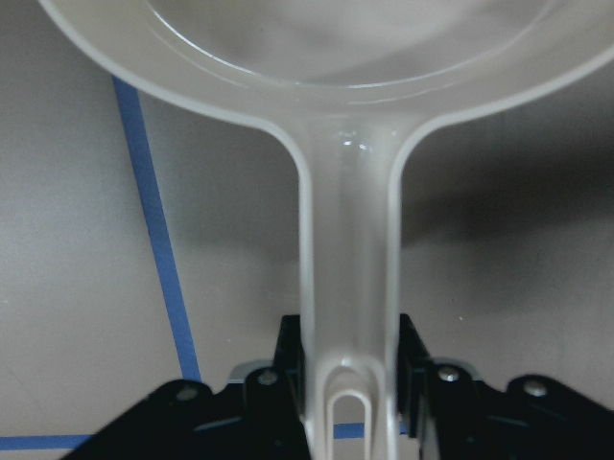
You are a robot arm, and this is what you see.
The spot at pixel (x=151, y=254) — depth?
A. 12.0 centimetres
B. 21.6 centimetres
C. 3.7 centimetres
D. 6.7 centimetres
B.
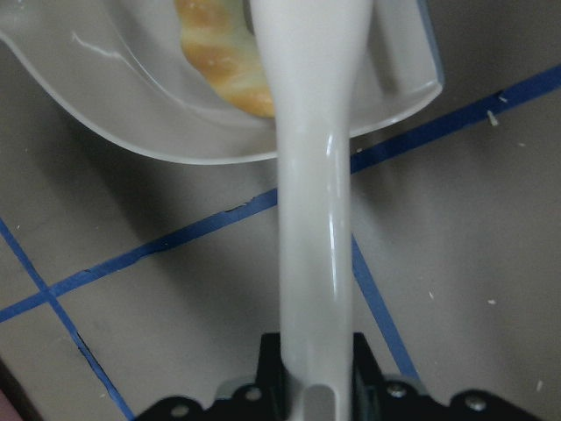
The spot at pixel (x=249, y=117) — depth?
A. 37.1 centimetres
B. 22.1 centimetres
B.
